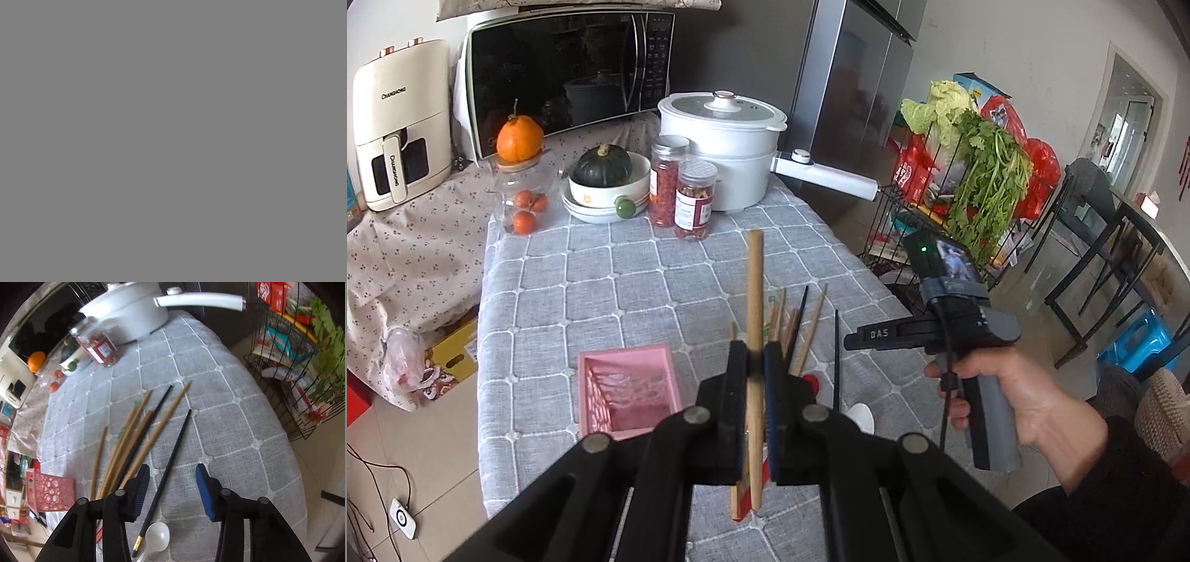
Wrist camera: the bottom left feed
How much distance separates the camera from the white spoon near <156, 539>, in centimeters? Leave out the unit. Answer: 13.7
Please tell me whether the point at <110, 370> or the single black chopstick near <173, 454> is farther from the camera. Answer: point at <110, 370>
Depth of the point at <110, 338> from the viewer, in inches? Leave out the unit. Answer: 10.0
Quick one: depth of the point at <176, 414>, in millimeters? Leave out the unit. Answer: 194
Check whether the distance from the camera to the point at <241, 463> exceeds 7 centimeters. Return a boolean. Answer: true
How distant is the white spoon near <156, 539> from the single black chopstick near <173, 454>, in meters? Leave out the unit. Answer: 0.125
